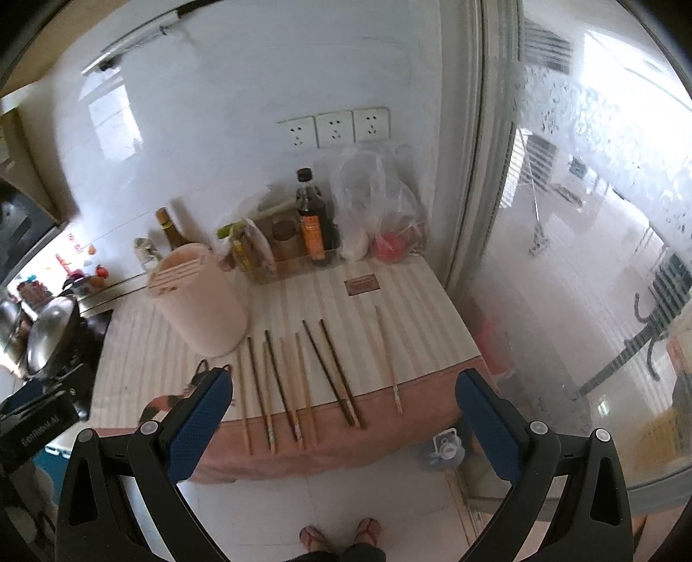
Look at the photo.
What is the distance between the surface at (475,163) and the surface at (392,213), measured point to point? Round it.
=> approximately 23 cm
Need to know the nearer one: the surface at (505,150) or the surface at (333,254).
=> the surface at (505,150)
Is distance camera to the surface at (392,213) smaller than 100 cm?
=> yes
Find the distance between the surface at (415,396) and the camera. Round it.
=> approximately 44 cm
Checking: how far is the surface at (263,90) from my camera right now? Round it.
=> approximately 43 cm
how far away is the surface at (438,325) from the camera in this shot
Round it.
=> approximately 53 cm
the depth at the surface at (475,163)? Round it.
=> approximately 47 cm
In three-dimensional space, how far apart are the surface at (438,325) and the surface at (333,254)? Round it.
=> approximately 30 cm
